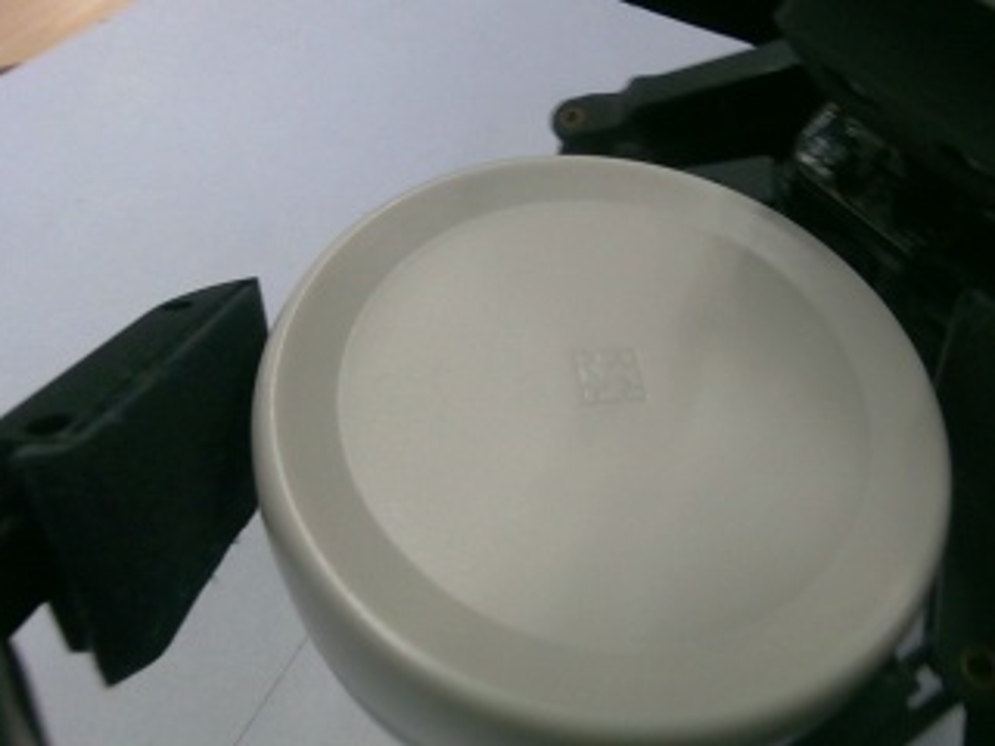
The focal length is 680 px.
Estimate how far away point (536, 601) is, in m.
0.064
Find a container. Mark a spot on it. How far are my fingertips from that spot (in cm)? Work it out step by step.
Where the fingertips would meet: at (592, 344), depth ~ 10.8 cm
Container: at (604, 452), depth ~ 7.2 cm
Forward = object depth - fingertip depth = 7.2 - 10.8 = -3.6 cm
Right of the fingertips ~ 0.0 cm
Down from the fingertips ~ 1.3 cm
Straight-line distance = sqrt(forward**2 + right**2 + down**2) = sqrt((-3.6)**2 + 0.0**2 + 1.3**2) = 3.8 cm
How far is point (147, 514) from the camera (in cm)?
6.5
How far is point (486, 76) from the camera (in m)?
0.384
